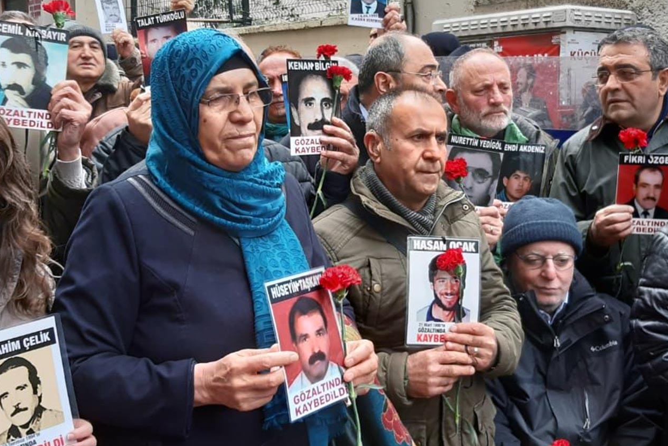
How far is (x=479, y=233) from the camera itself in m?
3.12

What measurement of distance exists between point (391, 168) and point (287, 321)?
0.99 metres

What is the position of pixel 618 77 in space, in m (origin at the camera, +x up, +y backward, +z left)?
(0.68, -4.02, -1.33)

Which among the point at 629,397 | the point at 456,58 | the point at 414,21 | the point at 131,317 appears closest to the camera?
the point at 131,317

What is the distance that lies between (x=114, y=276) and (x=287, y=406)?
0.55 meters

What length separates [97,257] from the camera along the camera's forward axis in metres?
2.26

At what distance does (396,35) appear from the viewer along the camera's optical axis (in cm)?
419

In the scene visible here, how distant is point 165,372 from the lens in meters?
2.20

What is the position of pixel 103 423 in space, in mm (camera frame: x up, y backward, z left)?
(-508, -2282, 583)

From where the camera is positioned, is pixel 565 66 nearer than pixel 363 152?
No

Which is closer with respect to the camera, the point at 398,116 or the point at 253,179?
the point at 253,179

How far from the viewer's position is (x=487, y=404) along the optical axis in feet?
10.1

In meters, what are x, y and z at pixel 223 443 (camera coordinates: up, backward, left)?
(-0.56, -2.30, 0.28)

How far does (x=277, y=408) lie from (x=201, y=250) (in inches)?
17.9

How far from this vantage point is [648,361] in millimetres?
3188

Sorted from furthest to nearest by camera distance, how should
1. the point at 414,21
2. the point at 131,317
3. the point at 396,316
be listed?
the point at 414,21 → the point at 396,316 → the point at 131,317

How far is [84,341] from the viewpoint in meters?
2.24

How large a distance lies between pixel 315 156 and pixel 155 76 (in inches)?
71.0

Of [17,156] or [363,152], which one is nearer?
[17,156]

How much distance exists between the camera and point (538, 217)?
3.39 meters

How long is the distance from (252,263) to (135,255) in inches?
11.9

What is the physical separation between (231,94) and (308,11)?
28.2 feet

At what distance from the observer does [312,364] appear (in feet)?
7.41
